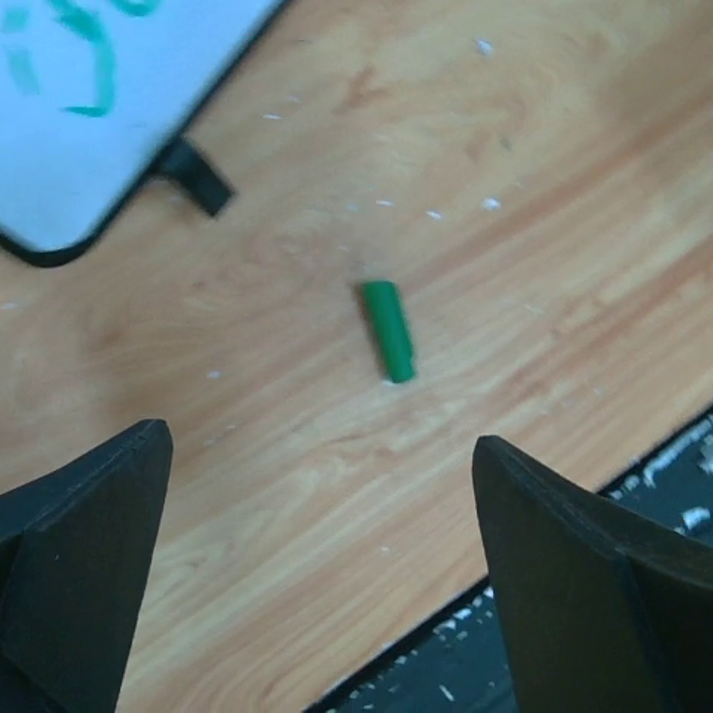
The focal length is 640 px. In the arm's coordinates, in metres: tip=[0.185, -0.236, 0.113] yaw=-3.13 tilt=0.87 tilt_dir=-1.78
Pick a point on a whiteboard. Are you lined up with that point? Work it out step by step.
Whiteboard: pixel (24, 97)
Where the gripper would land if it went straight down: (256, 402)
Gap right in the image: about -0.070 m
Gap up in the image: about 0.084 m
Image right, in the arm's axes = (cos(yaw), sin(yaw)) = (cos(-3.13), sin(-3.13)) = (-1.000, -0.012)
Image up, in the arm's axes = (-sin(yaw), cos(yaw)) = (0.012, -1.000)
Move = gap right * image right + gap up * image up = -0.070 * (-1.000, -0.012) + 0.084 * (0.012, -1.000) = (0.071, -0.083) m
Target = tip + move = (0.185, -0.236) + (0.071, -0.083) = (0.256, -0.319) m
Distance to move = sqrt(0.071^2 + (-0.083)^2) = 0.109 m
Lined up (within 0.02 m)? 0.109 >= 0.02, so no
